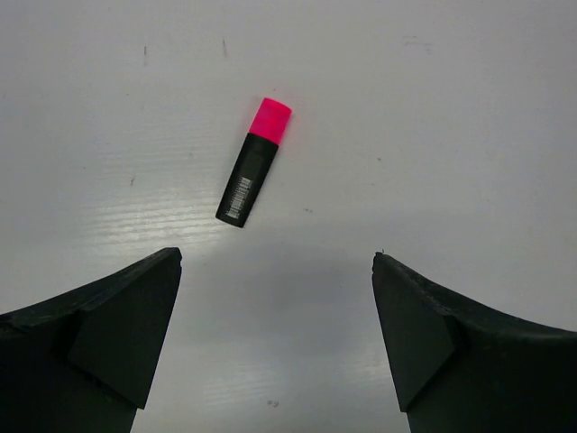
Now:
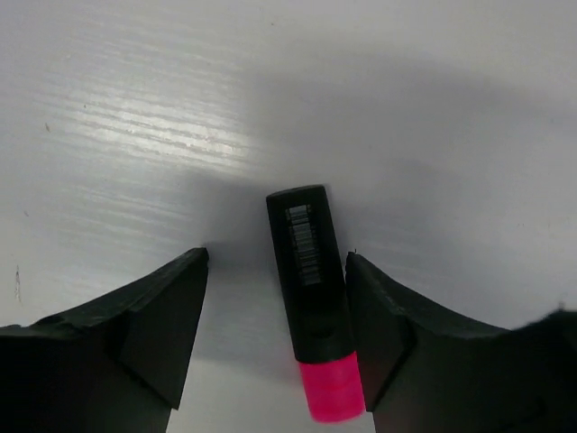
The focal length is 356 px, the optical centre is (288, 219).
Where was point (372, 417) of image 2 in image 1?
on the gripper
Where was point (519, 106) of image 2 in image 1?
out of view
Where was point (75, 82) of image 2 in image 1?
out of view
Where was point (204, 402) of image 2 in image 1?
[335, 98]
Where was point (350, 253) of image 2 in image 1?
on the gripper
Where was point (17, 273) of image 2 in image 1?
[228, 43]
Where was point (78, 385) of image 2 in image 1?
on the gripper
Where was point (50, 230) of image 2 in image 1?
[241, 18]
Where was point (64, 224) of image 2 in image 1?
[247, 13]
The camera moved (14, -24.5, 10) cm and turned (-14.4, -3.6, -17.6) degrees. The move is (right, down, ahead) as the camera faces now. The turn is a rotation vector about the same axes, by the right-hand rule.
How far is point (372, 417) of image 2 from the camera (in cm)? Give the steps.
Same point in image 1: it moves with the camera, so can't triangulate
Depth ≈ 10.1 cm
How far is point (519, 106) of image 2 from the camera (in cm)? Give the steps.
Same point in image 1: out of view, so can't triangulate
Depth ≈ 14.5 cm
